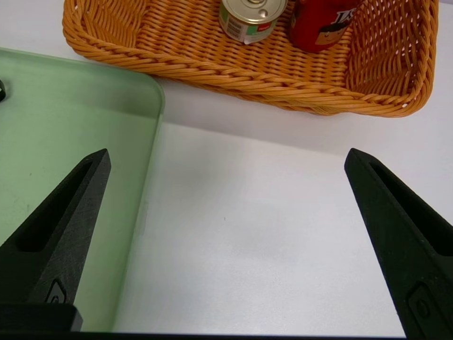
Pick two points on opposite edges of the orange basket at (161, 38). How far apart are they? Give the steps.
True span: about 27.0 cm
Edges: (88, 58), (434, 58)
Apparent span = 434 - 88 = 346 px
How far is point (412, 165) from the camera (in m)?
0.31
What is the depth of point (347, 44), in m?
0.33
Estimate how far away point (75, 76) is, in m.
0.32
